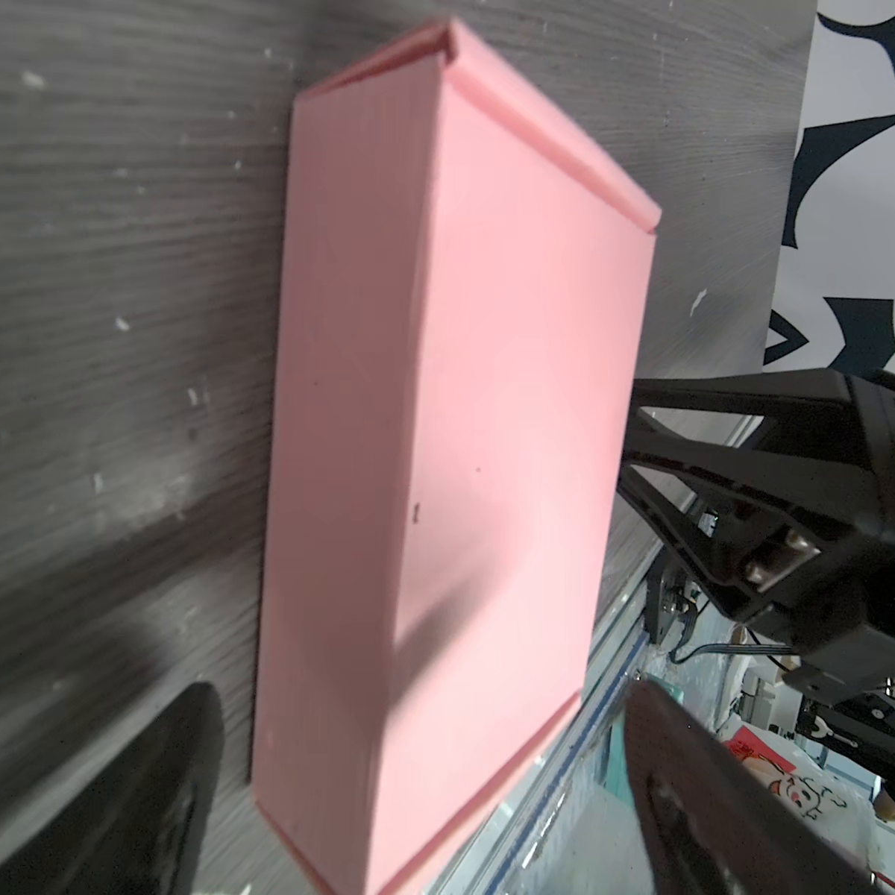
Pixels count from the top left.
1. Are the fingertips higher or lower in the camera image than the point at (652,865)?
Higher.
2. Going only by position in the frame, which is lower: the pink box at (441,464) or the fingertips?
The fingertips.
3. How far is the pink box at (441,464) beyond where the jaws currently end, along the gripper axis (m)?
Approx. 0.018 meters.
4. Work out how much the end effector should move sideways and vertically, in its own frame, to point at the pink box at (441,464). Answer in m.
Right by 0.005 meters / up by 0.041 meters.
